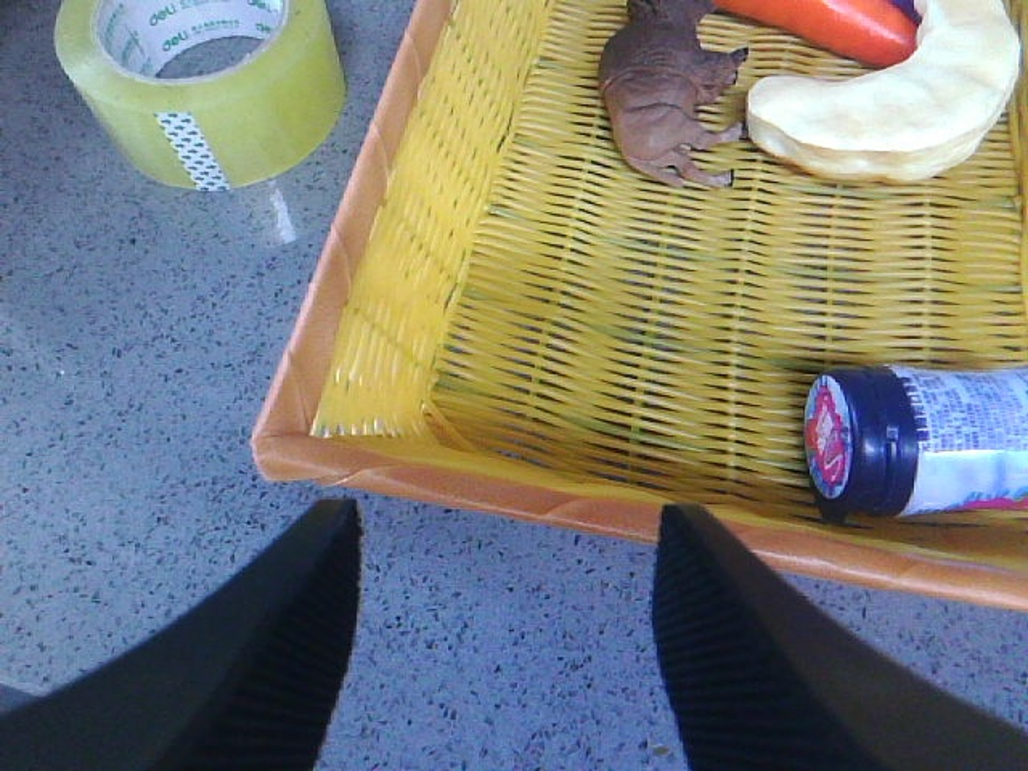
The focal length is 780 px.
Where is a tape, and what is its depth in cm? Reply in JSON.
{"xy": [222, 129], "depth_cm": 28.7}
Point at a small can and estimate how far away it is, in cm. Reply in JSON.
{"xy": [905, 440], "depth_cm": 20.1}
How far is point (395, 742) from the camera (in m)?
0.22
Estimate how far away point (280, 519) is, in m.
0.25
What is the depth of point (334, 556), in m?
0.10
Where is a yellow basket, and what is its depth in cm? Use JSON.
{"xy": [548, 336], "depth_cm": 26.9}
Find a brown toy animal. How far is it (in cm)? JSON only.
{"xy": [659, 73], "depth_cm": 29.0}
